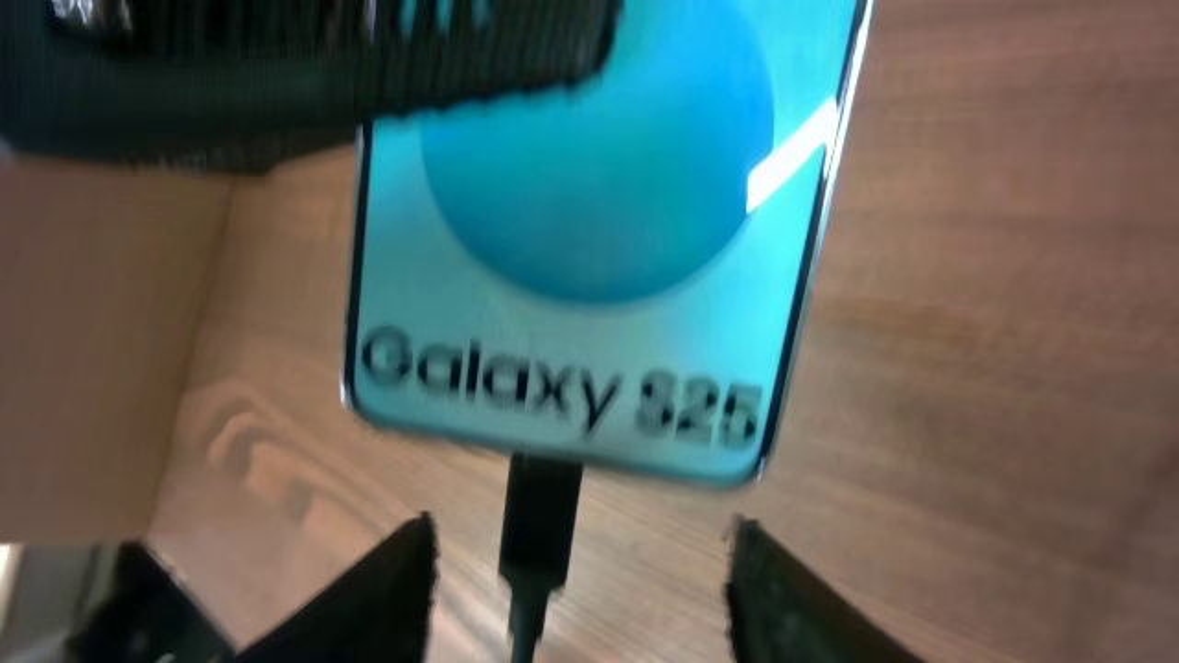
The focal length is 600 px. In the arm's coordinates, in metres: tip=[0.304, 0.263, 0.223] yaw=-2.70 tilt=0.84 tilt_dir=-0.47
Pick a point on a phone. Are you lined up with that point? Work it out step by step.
Phone: at (592, 218)
Where the gripper would land if lowered vertically: (864, 487)
Offset right in the picture ≈ 0.011 m (as if seen from straight overhead; perspective puts the point's pixel left of the landing spot)
Offset up in the picture ≈ 0.048 m
Picture right, in the arm's axes = (cos(yaw), sin(yaw)) = (cos(-2.70), sin(-2.70)) = (-0.904, -0.427)
Picture up, in the arm's axes = (-sin(yaw), cos(yaw)) = (0.427, -0.904)
Move = offset right × picture right + offset up × picture up = 0.011 × (-0.904, -0.427) + 0.048 × (0.427, -0.904) = (0.011, -0.048) m
Target = tip + move = (0.304, 0.263) + (0.011, -0.048) = (0.315, 0.215) m
Distance to move = √(0.011² + (-0.048)²) = 0.049 m
Lined up (within 0.02 m)? 0.049 ≥ 0.02, so no
